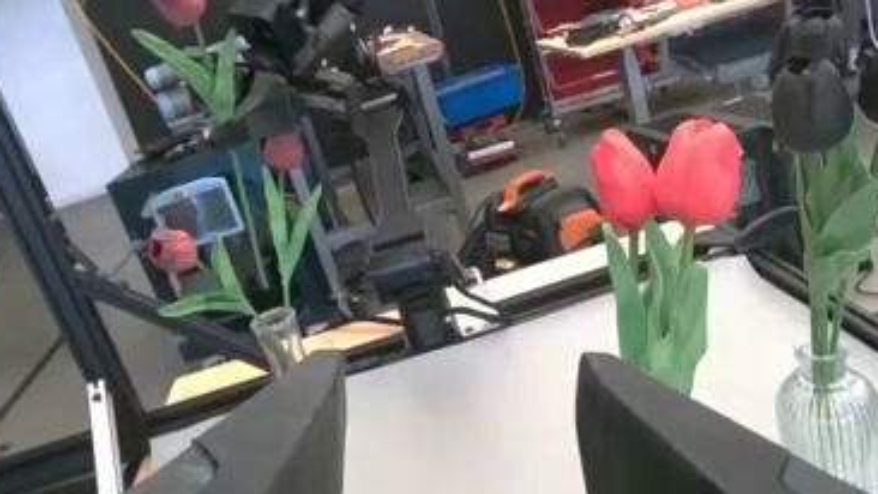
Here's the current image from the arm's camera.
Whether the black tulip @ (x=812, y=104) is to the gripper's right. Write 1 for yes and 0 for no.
1
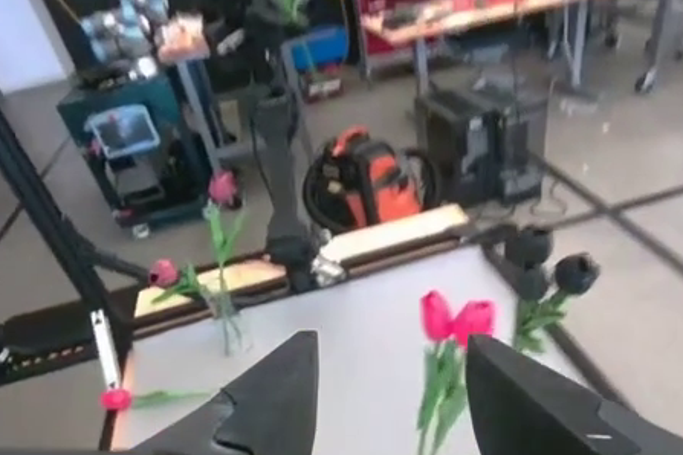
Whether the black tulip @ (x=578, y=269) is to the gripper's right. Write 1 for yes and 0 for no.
1
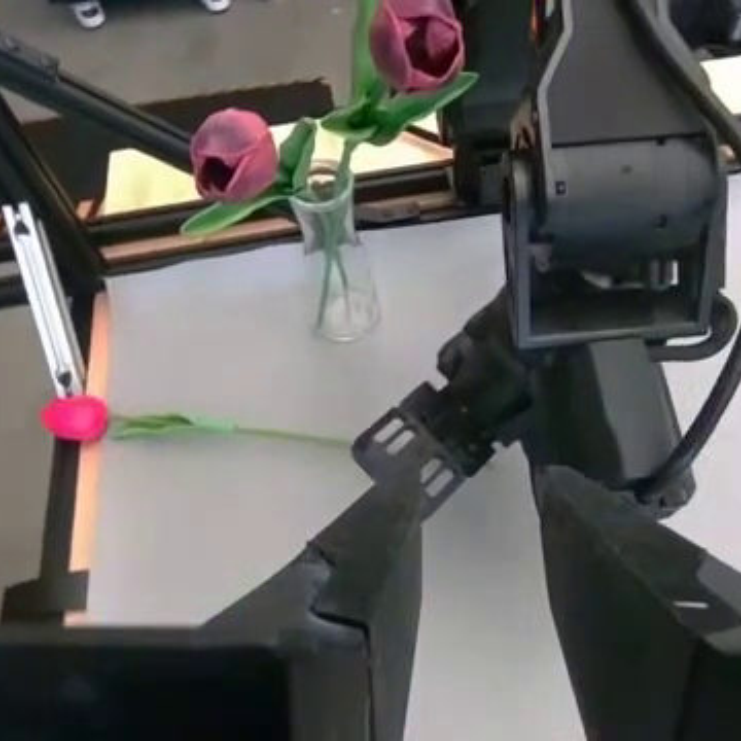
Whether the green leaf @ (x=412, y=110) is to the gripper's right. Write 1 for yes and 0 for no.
0
